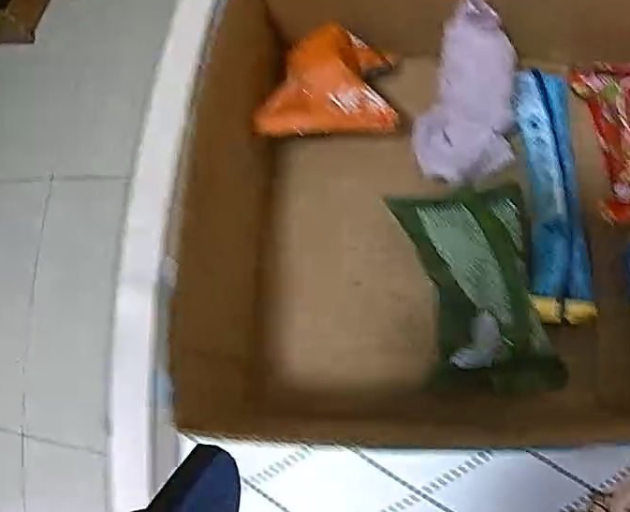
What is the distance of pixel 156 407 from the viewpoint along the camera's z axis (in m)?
0.354

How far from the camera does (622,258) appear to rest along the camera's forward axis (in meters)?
0.303

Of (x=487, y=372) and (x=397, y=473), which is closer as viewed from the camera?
(x=487, y=372)

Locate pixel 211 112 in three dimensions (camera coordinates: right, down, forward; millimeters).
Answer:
(-54, -70, 279)

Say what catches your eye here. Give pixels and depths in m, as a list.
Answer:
- cardboard box (224, 243): 0.296 m

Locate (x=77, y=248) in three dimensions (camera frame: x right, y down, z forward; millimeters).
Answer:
(-540, -21, 1214)

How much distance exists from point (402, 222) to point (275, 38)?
14.7cm

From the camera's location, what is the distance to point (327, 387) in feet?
1.057

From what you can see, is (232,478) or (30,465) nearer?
(232,478)

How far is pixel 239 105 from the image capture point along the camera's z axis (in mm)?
309

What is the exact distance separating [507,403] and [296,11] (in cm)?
26.5

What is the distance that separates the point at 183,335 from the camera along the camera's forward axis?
24.7cm

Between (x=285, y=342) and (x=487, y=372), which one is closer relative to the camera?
(x=487, y=372)

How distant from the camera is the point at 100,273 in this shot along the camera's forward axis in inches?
46.69

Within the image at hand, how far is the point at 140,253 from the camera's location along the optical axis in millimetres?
380

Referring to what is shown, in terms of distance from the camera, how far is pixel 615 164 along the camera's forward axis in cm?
30.2

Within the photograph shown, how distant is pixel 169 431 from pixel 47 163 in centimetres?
115.4

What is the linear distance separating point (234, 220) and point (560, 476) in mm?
235
